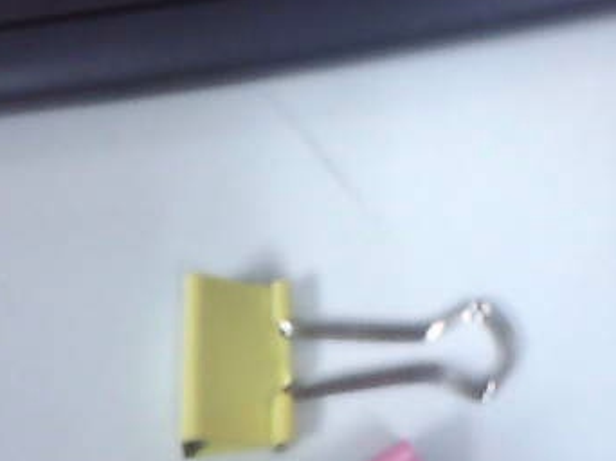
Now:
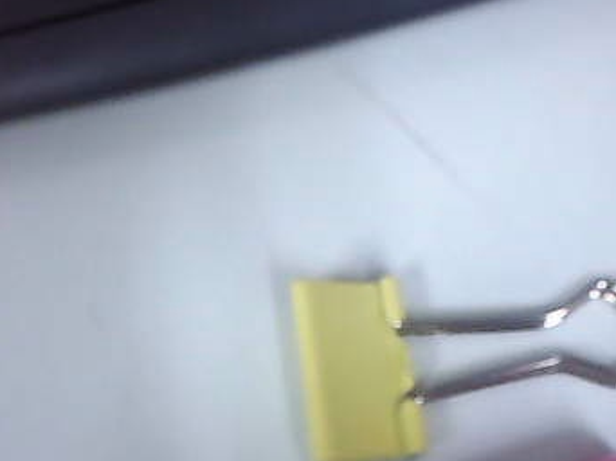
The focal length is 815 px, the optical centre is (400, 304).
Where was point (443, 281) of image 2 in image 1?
[335, 292]
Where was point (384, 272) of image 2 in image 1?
[280, 279]
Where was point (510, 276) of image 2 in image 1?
[395, 292]
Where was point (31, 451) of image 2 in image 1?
out of view
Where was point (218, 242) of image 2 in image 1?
[133, 240]
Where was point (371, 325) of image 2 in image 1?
[259, 323]
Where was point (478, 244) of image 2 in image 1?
[370, 261]
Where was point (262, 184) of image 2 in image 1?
[181, 192]
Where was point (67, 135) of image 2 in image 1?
[11, 135]
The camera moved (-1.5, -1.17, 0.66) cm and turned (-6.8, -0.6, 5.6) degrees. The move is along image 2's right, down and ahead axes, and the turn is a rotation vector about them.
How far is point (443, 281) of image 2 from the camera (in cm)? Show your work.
Match in image 1: (335, 292)
Lens distortion: small
Without the rotation = (335, 292) rotated by (6.8, 0.6, -5.6) degrees = (337, 201)
Shift in x = 337 - 443 = -106 px
Pixels from centre = 337 - 400 = -63 px
Depth = (focal length · move right - pixels from centre · move ahead) / shift = (815 · (-1.5) - (-63) · 0.66) / (-106) = (-1222.5 - (-41.58)) / (-106) = -1180.92 / (-106) = 11.1 cm
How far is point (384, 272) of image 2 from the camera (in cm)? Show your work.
Match in image 1: (280, 279)
Lens distortion: small
Without the rotation = (280, 279) rotated by (6.8, 0.6, -5.6) degrees = (281, 193)
Shift in x = 281 - 384 = -103 px
Pixels from centre = 281 - 400 = -119 px
Depth = (focal length · move right - pixels from centre · move ahead) / shift = (815 · (-1.5) - (-119) · 0.66) / (-103) = (-1222.5 - (-78.54)) / (-103) = -1143.96 / (-103) = 11.1 cm
